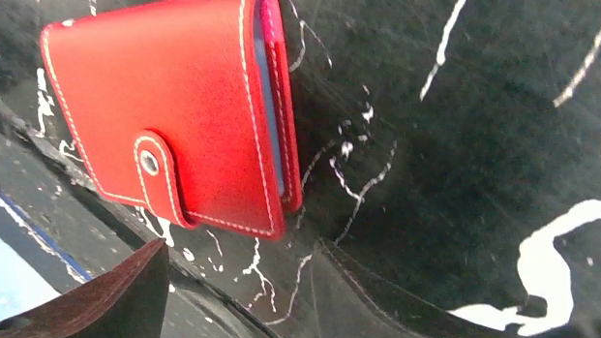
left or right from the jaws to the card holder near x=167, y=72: left
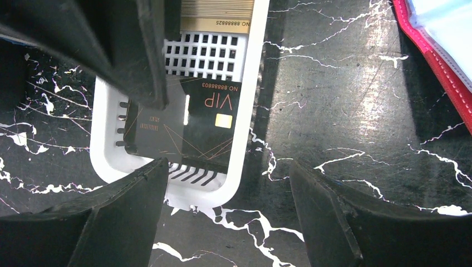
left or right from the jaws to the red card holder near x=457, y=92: right
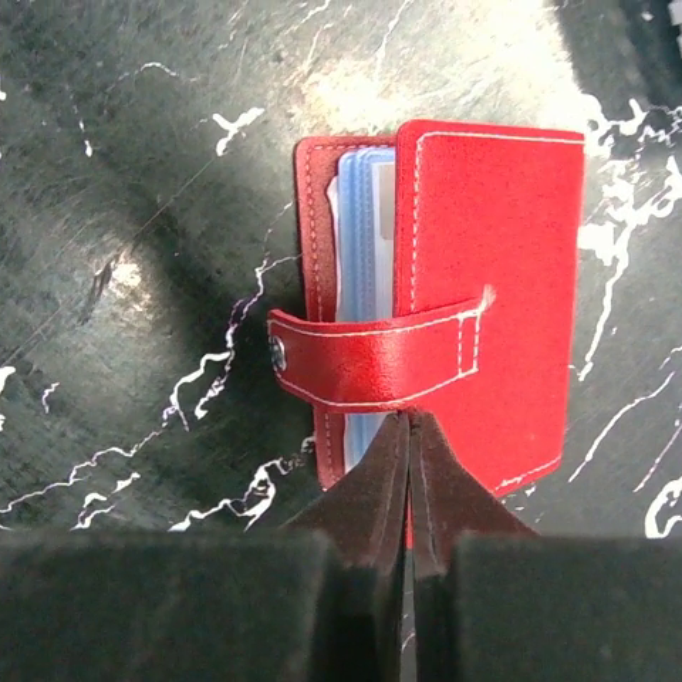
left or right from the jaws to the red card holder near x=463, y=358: right
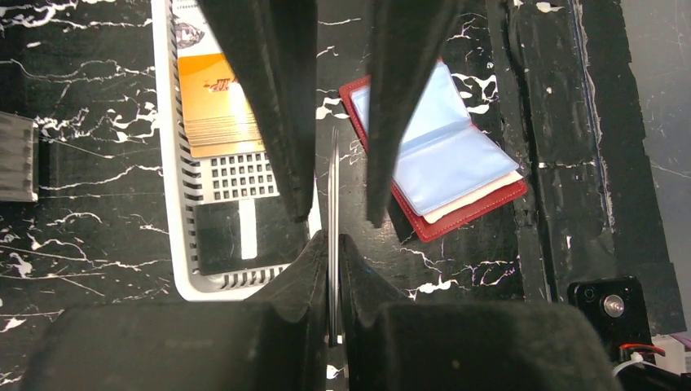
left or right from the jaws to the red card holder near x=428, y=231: right
